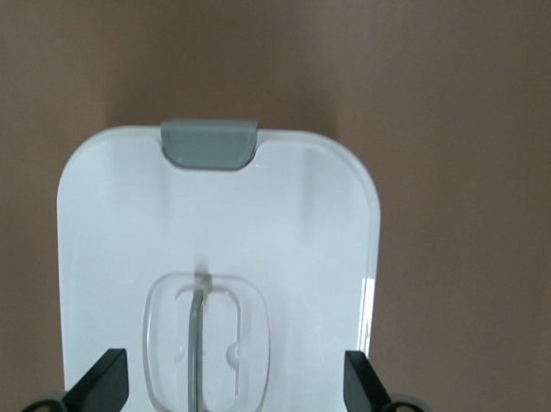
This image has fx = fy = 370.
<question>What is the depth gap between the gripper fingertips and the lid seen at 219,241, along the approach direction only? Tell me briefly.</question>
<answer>Around 4.0 in forward.</answer>
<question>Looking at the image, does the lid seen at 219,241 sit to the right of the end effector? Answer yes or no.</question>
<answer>no</answer>
